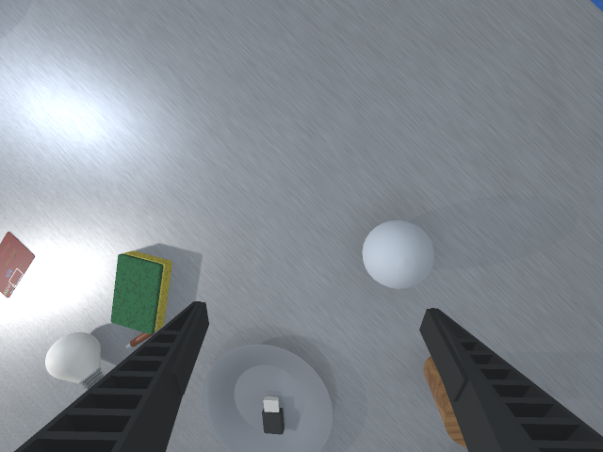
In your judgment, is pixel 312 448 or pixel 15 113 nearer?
pixel 312 448

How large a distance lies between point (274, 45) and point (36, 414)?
24.39 inches

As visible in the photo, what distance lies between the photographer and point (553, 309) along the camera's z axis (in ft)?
0.954

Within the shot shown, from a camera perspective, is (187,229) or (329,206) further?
(187,229)

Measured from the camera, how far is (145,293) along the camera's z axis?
0.342 metres

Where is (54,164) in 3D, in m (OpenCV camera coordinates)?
(-0.326, -0.081, 0.372)

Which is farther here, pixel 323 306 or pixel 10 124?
pixel 10 124

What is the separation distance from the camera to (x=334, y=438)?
0.349 m

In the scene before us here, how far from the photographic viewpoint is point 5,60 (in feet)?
1.206

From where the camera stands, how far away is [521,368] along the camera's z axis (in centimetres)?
30.2

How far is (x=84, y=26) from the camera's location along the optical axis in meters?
0.343

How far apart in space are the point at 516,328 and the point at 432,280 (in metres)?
0.098

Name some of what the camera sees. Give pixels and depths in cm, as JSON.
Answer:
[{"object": "bulb", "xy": [75, 359], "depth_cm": 34.6}, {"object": "sponge", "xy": [140, 291], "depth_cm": 34.3}, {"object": "plate", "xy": [247, 393], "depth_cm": 35.7}, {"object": "plug", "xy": [272, 416], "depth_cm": 34.3}, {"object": "ball", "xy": [398, 254], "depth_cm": 24.7}, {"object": "card", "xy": [12, 263], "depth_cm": 40.1}]

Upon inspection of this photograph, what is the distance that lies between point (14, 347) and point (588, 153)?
75.7 cm

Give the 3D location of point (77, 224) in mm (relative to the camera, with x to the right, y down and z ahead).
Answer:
(-298, -2, 377)

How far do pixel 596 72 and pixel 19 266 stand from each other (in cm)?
71.5

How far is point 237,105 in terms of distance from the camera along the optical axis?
1.058 ft

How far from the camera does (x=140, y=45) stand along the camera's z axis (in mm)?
334
